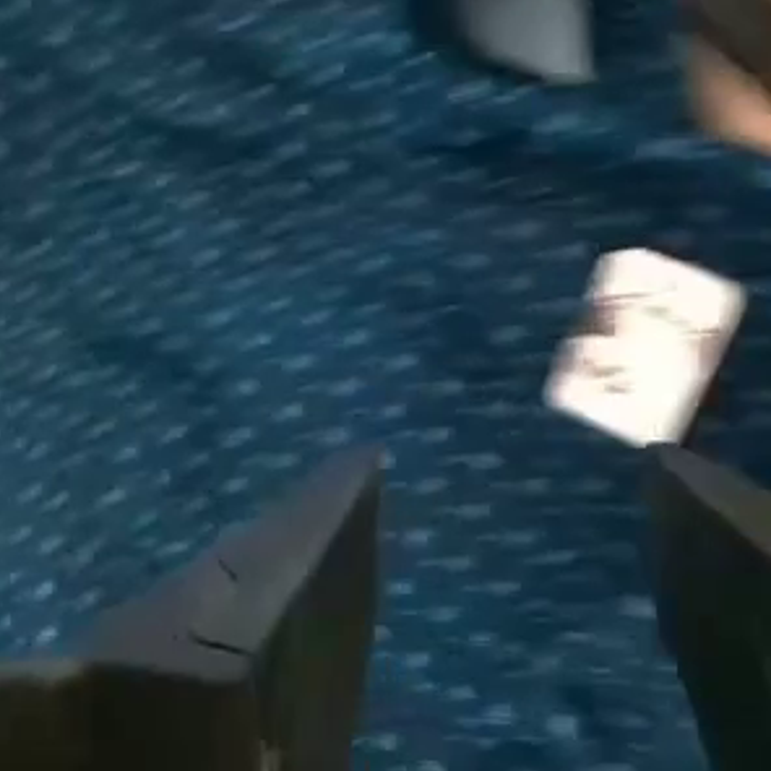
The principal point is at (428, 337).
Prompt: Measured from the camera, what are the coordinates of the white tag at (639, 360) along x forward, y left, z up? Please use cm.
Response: (23.2, -5.5, -0.6)

